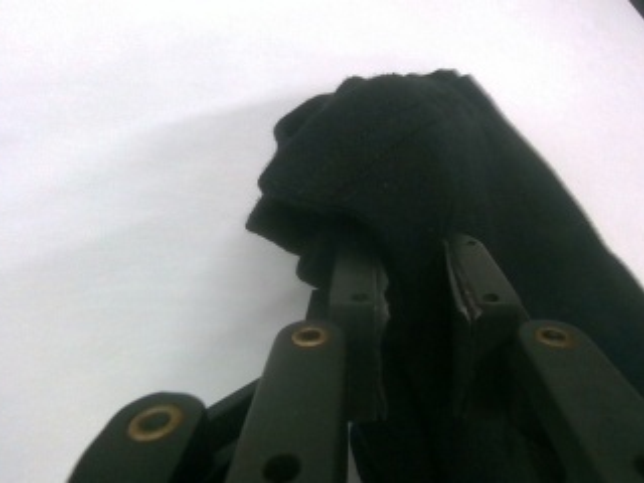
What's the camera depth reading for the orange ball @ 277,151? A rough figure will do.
Not visible
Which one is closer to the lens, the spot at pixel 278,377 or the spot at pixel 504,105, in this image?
The spot at pixel 278,377
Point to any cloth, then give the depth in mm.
421,159, 106 millimetres
